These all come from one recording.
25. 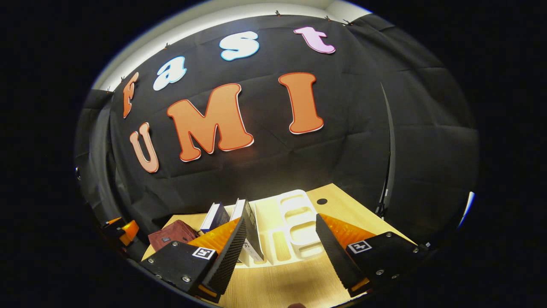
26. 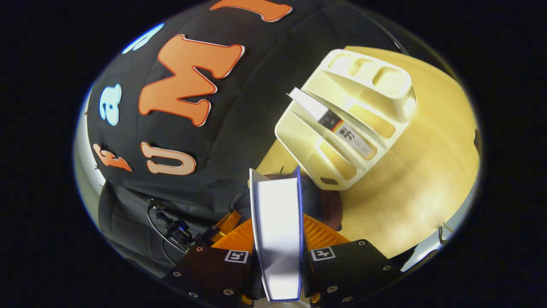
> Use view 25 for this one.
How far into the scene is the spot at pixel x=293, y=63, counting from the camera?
45.8 centimetres
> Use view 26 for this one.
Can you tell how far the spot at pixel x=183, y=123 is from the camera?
41.9 centimetres
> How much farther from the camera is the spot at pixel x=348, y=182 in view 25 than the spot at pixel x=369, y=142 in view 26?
41.4 centimetres
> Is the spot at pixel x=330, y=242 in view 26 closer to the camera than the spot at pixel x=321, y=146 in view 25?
Yes
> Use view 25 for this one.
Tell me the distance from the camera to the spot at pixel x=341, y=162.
69.9 centimetres
